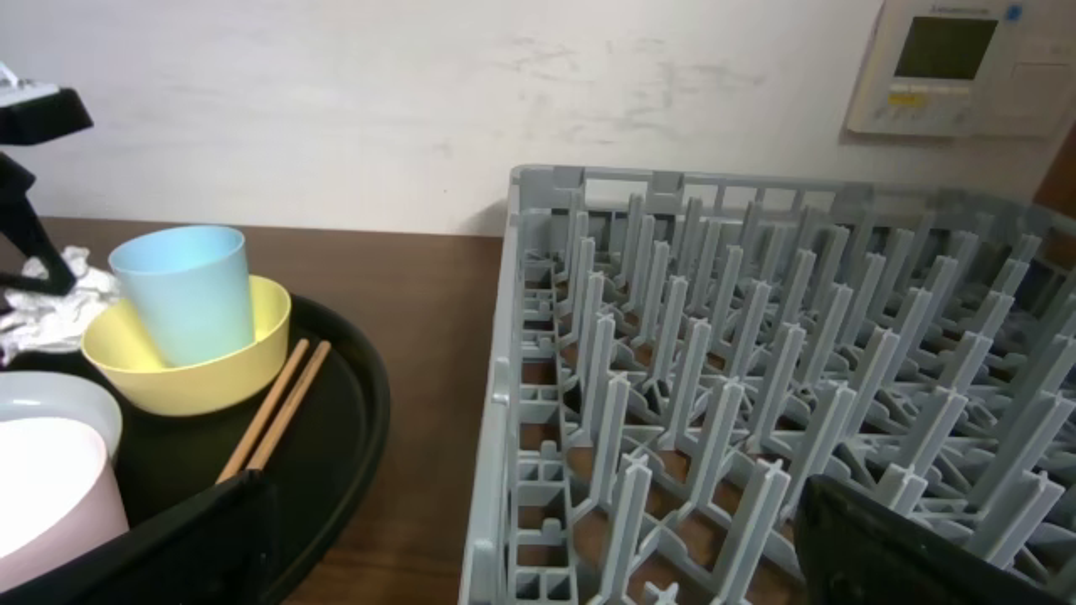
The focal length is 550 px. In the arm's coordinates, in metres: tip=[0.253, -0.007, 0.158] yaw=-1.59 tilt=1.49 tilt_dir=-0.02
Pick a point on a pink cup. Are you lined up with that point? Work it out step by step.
Pink cup: at (58, 531)
Where the gripper would land if lowered vertically: below the image
Gap right in the image ~ -0.159 m
Gap up in the image ~ 0.056 m
Image right, in the arm's axes = (cos(yaw), sin(yaw)) = (cos(-1.59), sin(-1.59)) = (-0.019, -1.000)
Image up, in the arm's axes = (-sin(yaw), cos(yaw)) = (1.000, -0.019)
Move = gap right * image right + gap up * image up = -0.159 * (-0.019, -1.000) + 0.056 * (1.000, -0.019) = (0.059, 0.158) m
Goal = tip + move = (0.253, -0.007) + (0.059, 0.158) = (0.312, 0.151) m
Length of the move = sqrt(0.059**2 + 0.158**2) = 0.169 m
Lined up (within 0.02 m)? 0.169 >= 0.02, so no
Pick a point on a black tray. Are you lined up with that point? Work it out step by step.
Black tray: at (174, 454)
Where the gripper would land if lowered vertically: below the image
Gap right in the image ~ -0.205 m
Gap up in the image ~ 0.166 m
Image right, in the arm's axes = (cos(yaw), sin(yaw)) = (cos(-1.59), sin(-1.59)) = (-0.019, -1.000)
Image up, in the arm's axes = (-sin(yaw), cos(yaw)) = (1.000, -0.019)
Move = gap right * image right + gap up * image up = -0.205 * (-0.019, -1.000) + 0.166 * (1.000, -0.019) = (0.170, 0.202) m
Goal = tip + move = (0.253, -0.007) + (0.170, 0.202) = (0.423, 0.195) m
Length of the move = sqrt(0.170**2 + 0.202**2) = 0.264 m
Lined up (within 0.02 m)? 0.264 >= 0.02, so no
